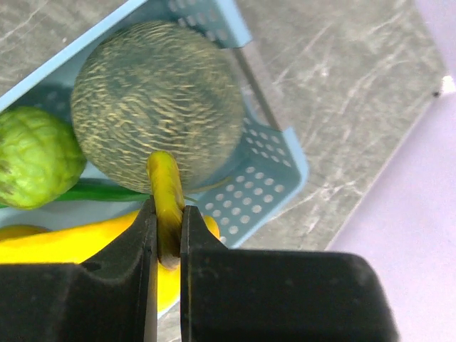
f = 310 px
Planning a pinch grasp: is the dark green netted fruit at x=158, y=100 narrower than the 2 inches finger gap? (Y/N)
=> N.
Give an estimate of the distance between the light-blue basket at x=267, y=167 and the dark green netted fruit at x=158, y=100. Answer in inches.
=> Around 7.0 inches, point to point.
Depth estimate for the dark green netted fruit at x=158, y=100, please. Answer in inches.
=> Roughly 7.0 inches from the viewpoint.
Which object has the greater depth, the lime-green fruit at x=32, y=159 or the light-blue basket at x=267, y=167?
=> The light-blue basket is deeper.
